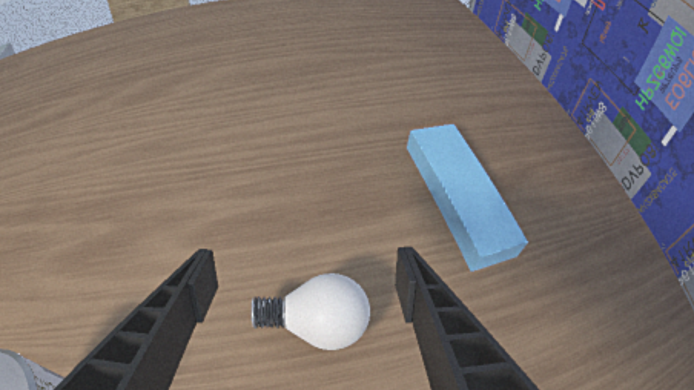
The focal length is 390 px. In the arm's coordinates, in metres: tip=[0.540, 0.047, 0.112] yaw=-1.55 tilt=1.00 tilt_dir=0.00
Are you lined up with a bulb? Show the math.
Bulb: at (318, 312)
Where the gripper would land if lowered straight down: (314, 373)
Error right in the picture ≈ 0.005 m
Error up in the picture ≈ 0.032 m
Picture right, in the arm's axes = (cos(yaw), sin(yaw)) = (cos(-1.55), sin(-1.55)) = (0.021, -1.000)
Picture up, in the arm's axes = (-sin(yaw), cos(yaw)) = (1.000, 0.021)
Move = error right * picture right + error up * picture up = 0.005 * (0.021, -1.000) + 0.032 * (1.000, 0.021) = (0.032, -0.004) m
Goal = tip + move = (0.540, 0.047) + (0.032, -0.004) = (0.572, 0.043) m
Length of the move = sqrt(0.032^2 + (-0.004)^2) = 0.032 m
Lined up (within 0.02 m)? 0.032 >= 0.02, so no
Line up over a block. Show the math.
Block: at (465, 197)
Where the gripper would land if lowered straight down: (314, 373)
Error right in the picture ≈ 0.147 m
Error up in the picture ≈ 0.154 m
Picture right, in the arm's axes = (cos(yaw), sin(yaw)) = (cos(-1.55), sin(-1.55)) = (0.021, -1.000)
Picture up, in the arm's axes = (-sin(yaw), cos(yaw)) = (1.000, 0.021)
Move = error right * picture right + error up * picture up = 0.147 * (0.021, -1.000) + 0.154 * (1.000, 0.021) = (0.157, -0.144) m
Goal = tip + move = (0.540, 0.047) + (0.157, -0.144) = (0.697, -0.097) m
Length of the move = sqrt(0.157^2 + (-0.144)^2) = 0.213 m
Lined up already (within 0.02 m)? 0.213 >= 0.02, so no
